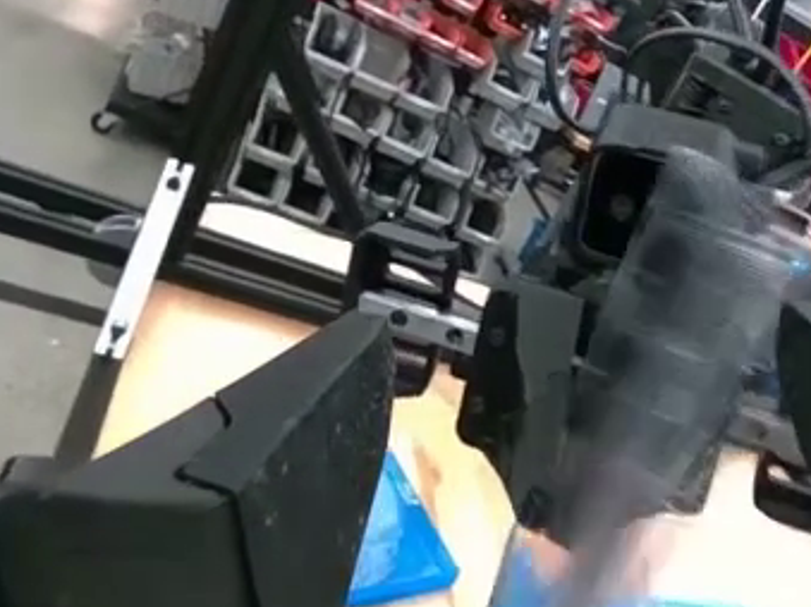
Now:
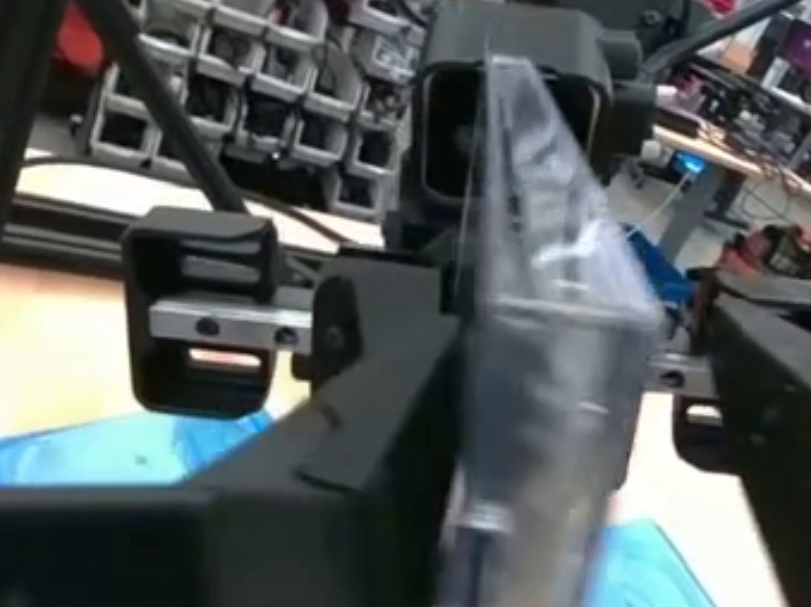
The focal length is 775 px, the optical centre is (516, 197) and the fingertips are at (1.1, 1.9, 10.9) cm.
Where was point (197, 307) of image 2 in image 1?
[394, 301]
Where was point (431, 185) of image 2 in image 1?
[584, 239]
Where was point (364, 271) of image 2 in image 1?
[528, 291]
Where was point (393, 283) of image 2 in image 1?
[548, 303]
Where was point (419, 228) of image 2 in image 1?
[569, 271]
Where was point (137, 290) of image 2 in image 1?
[356, 280]
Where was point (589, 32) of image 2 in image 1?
[727, 141]
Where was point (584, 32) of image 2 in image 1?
[723, 140]
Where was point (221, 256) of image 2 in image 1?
[416, 268]
